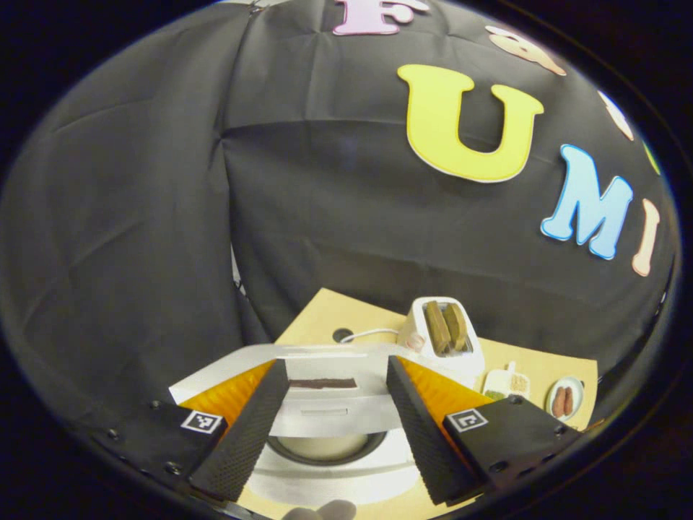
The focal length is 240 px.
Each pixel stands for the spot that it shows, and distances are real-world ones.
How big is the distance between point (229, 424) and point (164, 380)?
958 mm

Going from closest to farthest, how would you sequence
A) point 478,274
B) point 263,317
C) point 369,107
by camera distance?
1. point 369,107
2. point 478,274
3. point 263,317

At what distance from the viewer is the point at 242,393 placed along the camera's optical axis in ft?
0.307

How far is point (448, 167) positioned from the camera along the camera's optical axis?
473 millimetres

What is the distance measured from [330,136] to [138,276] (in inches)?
27.75

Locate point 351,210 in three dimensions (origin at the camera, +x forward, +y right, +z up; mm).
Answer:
(619, 16, 154)

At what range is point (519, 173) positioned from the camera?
16.11 inches

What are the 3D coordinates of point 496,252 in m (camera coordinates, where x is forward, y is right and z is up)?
(0.551, 0.423, 0.026)

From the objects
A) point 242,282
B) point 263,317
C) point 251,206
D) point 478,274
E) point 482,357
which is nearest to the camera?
point 482,357

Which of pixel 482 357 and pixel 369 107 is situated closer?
pixel 482 357

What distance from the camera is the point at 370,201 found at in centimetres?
58.8

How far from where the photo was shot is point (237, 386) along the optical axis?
9.9 centimetres

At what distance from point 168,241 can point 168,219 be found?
3.07 inches

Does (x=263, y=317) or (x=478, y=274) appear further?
(x=263, y=317)

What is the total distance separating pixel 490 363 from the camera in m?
0.517

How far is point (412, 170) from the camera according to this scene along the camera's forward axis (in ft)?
1.676

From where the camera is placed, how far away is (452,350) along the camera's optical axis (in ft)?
1.328

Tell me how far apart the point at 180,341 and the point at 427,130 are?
108.2 centimetres

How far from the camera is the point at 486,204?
492 millimetres

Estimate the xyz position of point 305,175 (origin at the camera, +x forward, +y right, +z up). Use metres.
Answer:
(0.595, -0.111, 0.269)

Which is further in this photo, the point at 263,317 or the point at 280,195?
the point at 263,317

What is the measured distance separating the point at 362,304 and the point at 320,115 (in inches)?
25.49

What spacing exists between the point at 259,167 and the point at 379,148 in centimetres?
36.2
